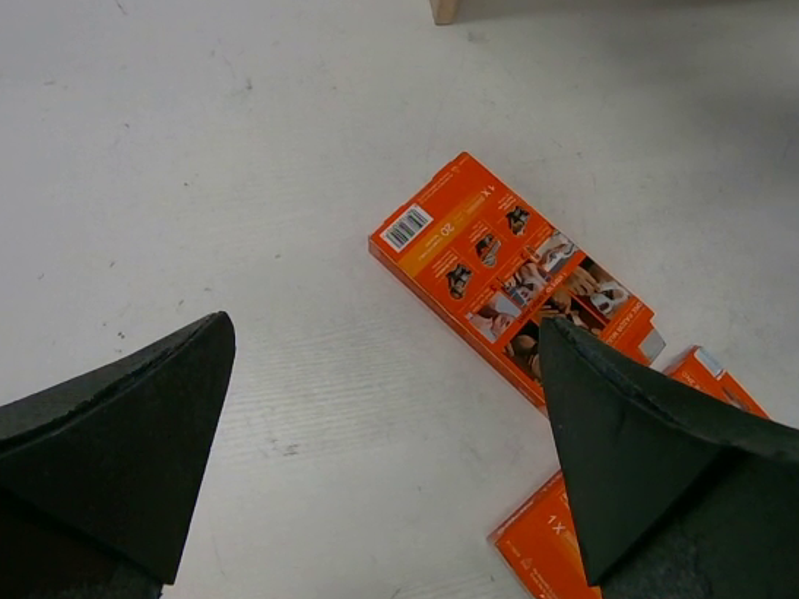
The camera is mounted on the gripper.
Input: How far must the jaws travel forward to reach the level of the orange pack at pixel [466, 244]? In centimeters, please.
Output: 17.3 centimeters.
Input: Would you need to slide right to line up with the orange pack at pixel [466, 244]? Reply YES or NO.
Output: YES.
